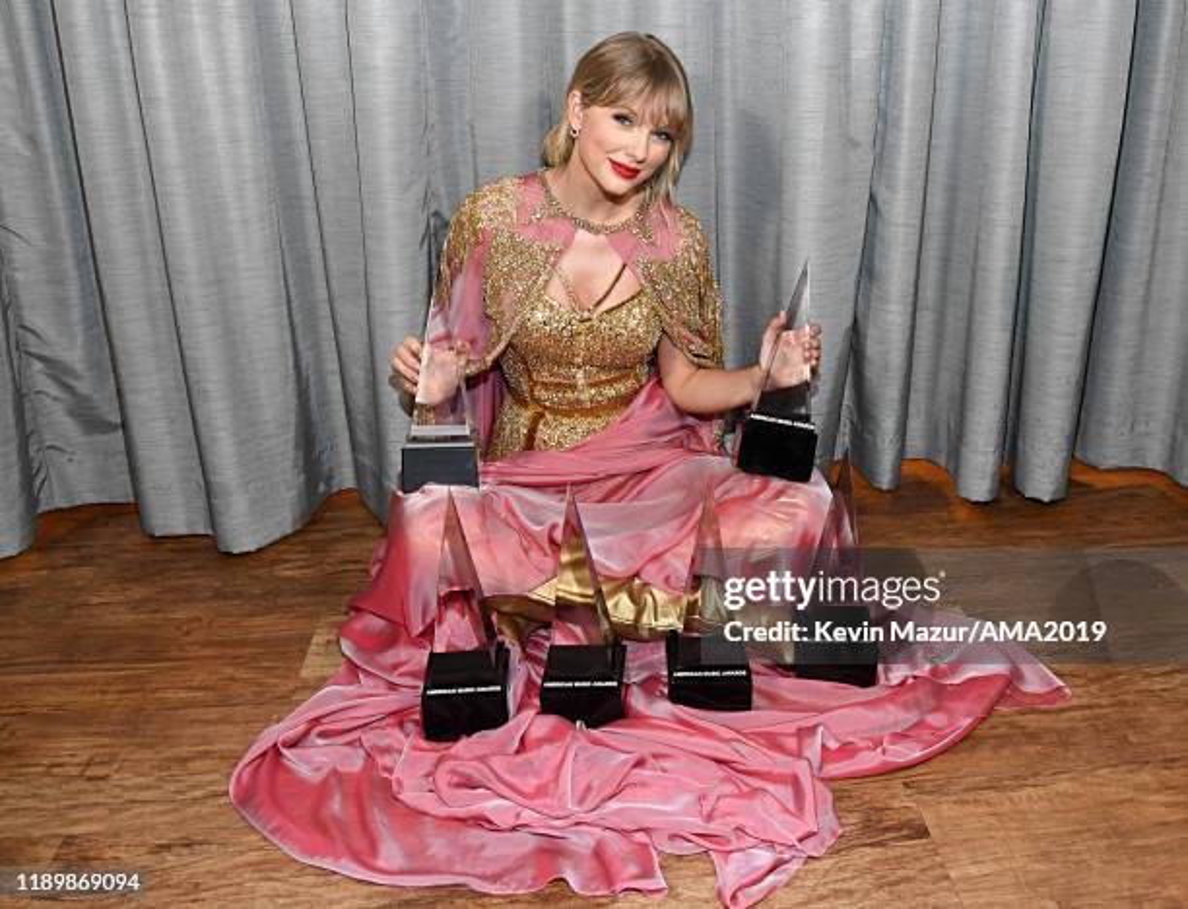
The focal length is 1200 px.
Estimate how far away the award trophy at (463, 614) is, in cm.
177.2
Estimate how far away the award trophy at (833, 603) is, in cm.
190.2
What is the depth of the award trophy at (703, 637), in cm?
184.3
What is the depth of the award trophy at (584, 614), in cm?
180.0
